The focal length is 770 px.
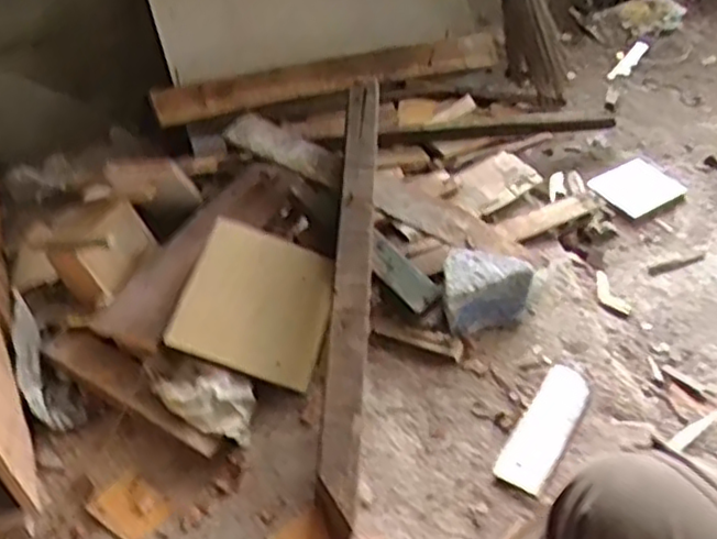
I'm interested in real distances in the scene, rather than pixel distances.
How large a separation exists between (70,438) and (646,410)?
0.76m

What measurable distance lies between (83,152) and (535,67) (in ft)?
3.00

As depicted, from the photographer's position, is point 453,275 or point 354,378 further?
point 453,275

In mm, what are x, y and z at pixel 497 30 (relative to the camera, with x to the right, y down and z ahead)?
(286, -492, 1578)

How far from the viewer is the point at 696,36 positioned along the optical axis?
186.8cm

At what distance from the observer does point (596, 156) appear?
1466mm

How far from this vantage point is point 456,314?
1.08m

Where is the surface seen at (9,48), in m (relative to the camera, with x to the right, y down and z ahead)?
(-0.613, -0.387, 1.355)

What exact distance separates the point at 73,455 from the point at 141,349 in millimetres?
161

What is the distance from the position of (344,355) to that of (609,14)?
1207mm

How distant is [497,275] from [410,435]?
0.860 feet

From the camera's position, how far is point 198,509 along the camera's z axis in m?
0.94

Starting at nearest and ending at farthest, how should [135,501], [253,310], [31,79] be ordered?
[135,501] < [253,310] < [31,79]

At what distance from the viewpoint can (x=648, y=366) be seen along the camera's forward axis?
42.44 inches

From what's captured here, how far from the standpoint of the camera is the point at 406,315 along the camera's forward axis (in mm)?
1115

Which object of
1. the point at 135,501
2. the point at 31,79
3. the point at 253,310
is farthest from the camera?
the point at 31,79

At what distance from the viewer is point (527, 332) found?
1.11 meters

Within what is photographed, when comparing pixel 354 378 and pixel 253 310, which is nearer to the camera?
pixel 354 378

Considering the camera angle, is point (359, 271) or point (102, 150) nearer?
point (359, 271)

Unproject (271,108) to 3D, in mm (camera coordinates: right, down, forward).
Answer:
(-158, -291, 1390)

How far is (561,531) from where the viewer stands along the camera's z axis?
467mm

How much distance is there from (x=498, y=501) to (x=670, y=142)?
2.946ft

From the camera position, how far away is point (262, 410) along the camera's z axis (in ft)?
3.41
